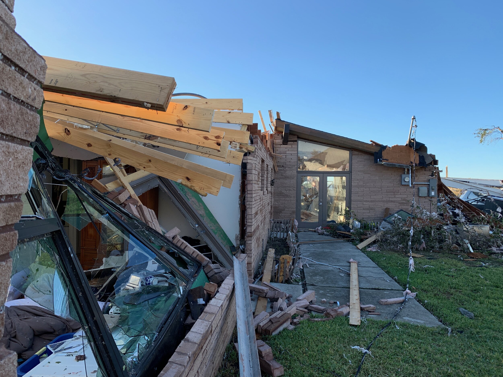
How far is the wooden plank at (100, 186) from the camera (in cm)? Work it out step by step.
Opposite edges: (92, 180), (107, 191)
Actual size ≈ 25.1 cm
Size in the image = √((107 − 92)² + (191 − 180)²) = 19 px
Focal length ≈ 280 px
Distance from the camera = focal length × actual size ÷ size in the image = 280 × 25.1 ÷ 19 = 369.9 cm
